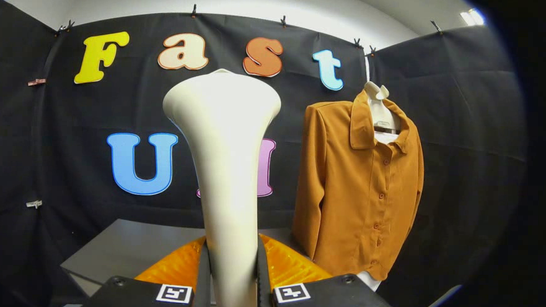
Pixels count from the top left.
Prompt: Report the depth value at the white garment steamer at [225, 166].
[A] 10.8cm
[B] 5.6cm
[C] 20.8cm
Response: A

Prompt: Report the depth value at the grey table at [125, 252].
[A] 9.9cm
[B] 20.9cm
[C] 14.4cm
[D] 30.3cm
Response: D

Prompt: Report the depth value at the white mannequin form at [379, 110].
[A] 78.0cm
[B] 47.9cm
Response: B

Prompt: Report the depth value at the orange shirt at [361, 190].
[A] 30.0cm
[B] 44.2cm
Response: B

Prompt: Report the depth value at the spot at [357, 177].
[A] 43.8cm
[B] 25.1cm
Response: A

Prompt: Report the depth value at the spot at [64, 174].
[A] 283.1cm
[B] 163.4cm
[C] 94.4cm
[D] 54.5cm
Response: D

